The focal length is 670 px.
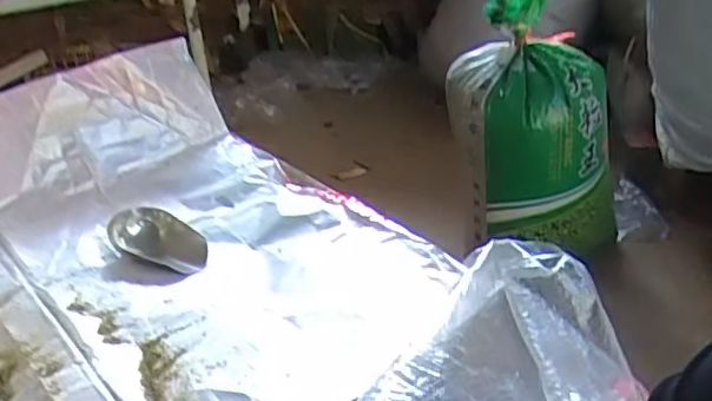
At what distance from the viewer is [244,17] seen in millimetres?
2618

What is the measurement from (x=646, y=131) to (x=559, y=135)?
954 millimetres

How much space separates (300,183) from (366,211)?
7.92 inches

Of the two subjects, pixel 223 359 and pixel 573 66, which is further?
pixel 573 66

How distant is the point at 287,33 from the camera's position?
2.712 m

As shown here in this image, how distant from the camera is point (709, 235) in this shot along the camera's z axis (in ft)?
4.851

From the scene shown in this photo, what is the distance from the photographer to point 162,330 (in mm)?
923

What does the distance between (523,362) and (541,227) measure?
1.888 ft

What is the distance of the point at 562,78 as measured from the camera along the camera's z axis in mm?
1220

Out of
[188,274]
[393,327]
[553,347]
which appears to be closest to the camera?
[553,347]

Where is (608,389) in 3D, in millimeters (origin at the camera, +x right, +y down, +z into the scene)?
(288, 216, 760)

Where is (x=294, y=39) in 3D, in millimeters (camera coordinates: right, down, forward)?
(-253, -658, 2726)

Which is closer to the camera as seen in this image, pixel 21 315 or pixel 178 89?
pixel 21 315

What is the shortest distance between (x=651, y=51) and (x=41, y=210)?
1265 mm

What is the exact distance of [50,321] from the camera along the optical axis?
91.6 centimetres

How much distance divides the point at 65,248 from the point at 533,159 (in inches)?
32.40

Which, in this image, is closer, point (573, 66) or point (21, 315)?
point (21, 315)

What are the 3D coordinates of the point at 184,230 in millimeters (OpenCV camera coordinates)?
(-281, 49, 1093)

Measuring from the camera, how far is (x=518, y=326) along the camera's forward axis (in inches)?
31.86

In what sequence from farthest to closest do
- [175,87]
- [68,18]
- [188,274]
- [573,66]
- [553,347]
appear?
1. [68,18]
2. [175,87]
3. [573,66]
4. [188,274]
5. [553,347]

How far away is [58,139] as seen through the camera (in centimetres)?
127.1

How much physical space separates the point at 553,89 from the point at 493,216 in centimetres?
25.7

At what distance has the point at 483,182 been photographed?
4.031ft
